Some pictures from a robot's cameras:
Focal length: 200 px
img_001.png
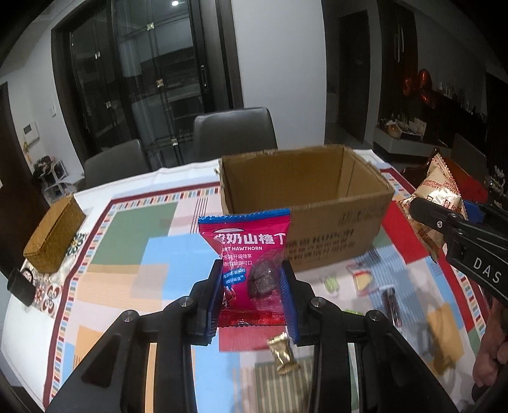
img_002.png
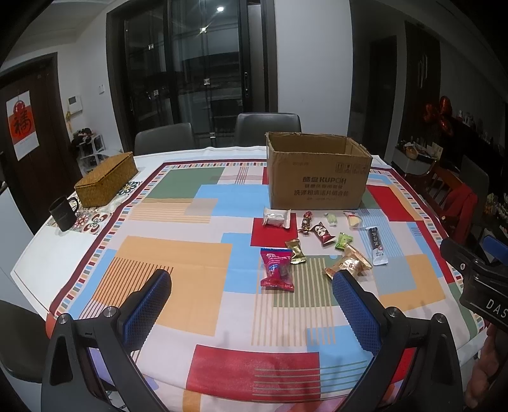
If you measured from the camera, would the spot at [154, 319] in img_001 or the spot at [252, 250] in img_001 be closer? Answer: The spot at [154, 319] in img_001.
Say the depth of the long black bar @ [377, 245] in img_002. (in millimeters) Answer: 334 millimetres.
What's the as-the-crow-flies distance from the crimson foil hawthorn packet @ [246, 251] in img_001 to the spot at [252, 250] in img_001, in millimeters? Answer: 4 millimetres.
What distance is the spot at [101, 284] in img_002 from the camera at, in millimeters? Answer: 296 millimetres.
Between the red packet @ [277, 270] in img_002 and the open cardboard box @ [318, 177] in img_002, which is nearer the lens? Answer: The red packet.
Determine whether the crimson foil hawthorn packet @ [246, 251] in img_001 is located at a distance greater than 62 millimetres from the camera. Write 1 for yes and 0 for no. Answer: 1
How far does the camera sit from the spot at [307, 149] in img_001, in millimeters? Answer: 311 millimetres.
